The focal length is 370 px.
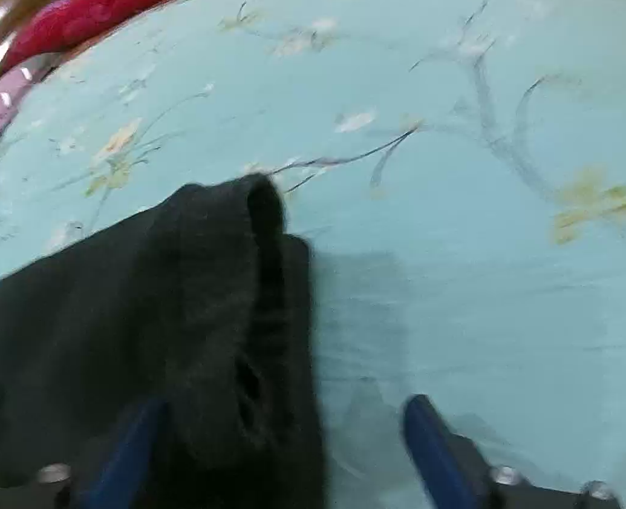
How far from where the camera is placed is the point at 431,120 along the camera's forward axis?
0.746ft

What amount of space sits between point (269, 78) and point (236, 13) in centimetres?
23.0

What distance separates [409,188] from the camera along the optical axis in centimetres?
20.6

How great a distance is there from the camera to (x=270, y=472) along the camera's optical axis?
0.128 metres

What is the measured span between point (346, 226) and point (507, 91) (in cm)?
16.1

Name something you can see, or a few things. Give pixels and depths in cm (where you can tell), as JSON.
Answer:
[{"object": "black pants", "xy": [156, 359]}, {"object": "flowered blue bedsheet", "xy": [494, 262], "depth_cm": 16.8}]

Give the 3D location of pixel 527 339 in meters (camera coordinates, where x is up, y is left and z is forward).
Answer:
(-0.035, -0.098, 0.145)

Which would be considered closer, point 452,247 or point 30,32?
point 452,247

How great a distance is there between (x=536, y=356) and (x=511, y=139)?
0.438ft

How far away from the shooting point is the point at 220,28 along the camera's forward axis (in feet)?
1.382

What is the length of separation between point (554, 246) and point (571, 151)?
0.253 ft

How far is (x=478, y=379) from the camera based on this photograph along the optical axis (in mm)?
145

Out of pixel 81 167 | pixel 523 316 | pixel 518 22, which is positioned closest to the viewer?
pixel 523 316

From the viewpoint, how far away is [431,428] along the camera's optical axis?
99 millimetres

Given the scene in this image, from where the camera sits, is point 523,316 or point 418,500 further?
point 523,316

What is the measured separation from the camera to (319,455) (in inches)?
5.40

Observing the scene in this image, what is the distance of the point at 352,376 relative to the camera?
0.535ft

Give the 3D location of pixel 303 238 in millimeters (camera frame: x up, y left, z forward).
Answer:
(9, 5, 205)
